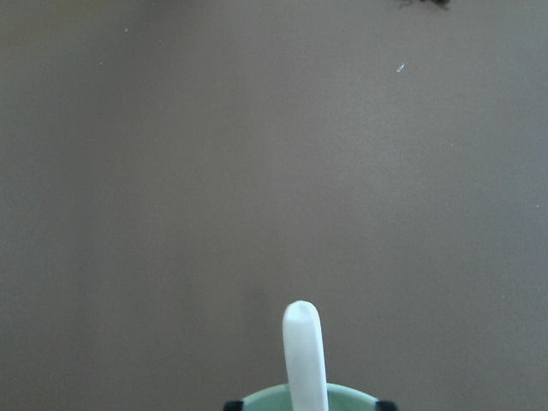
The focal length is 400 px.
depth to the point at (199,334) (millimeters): 246
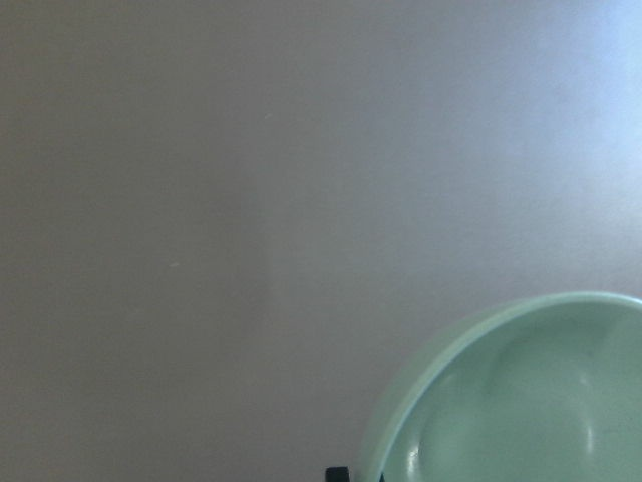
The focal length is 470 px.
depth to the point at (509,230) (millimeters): 366
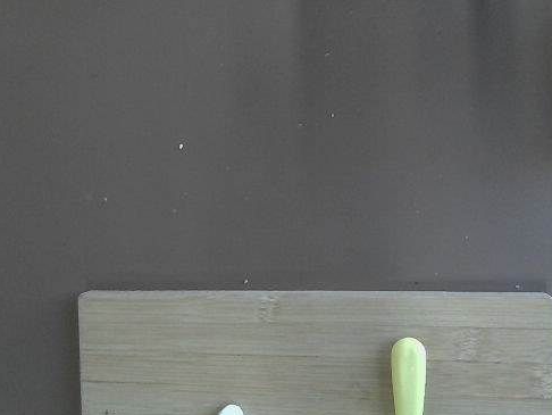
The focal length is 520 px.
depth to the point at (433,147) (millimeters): 351
